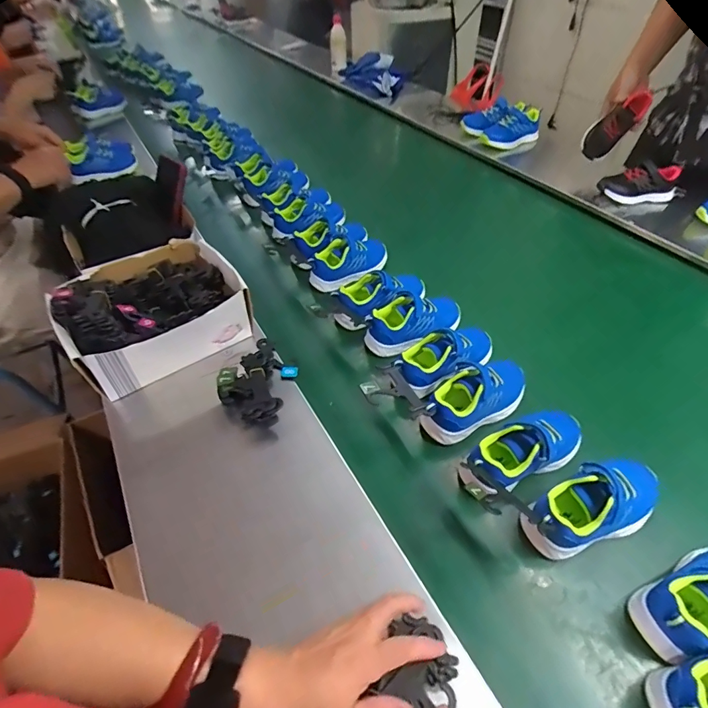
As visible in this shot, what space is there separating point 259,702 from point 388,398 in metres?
0.400

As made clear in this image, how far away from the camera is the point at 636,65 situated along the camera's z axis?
1.012 m

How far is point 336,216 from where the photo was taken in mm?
907

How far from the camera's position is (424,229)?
140.4 cm

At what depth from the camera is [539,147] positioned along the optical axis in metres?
1.982

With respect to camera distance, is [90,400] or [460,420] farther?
[90,400]

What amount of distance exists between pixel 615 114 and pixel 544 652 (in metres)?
1.097

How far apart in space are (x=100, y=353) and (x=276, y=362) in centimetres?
22.5

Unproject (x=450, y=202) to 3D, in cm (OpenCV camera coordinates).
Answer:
(31.3, -49.4, 139.5)

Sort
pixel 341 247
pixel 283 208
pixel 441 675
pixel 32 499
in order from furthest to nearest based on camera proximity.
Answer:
pixel 32 499, pixel 283 208, pixel 341 247, pixel 441 675

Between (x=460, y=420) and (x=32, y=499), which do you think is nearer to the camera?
(x=460, y=420)

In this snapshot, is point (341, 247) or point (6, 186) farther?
point (6, 186)

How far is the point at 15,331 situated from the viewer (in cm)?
102.8

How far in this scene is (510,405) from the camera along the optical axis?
23.04 inches

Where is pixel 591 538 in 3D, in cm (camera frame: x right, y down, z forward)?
(24.1, 18.8, 43.6)

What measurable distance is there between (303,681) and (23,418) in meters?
1.668

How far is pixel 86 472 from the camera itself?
46.90 inches

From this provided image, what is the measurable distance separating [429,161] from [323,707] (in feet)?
4.733

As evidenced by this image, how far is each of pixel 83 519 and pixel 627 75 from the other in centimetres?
174.5

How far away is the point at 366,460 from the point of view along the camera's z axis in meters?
0.588

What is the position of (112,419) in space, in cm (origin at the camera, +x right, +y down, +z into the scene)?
(-34.1, 9.3, 60.6)

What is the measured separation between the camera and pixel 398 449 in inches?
23.31

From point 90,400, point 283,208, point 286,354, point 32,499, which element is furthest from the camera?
point 90,400
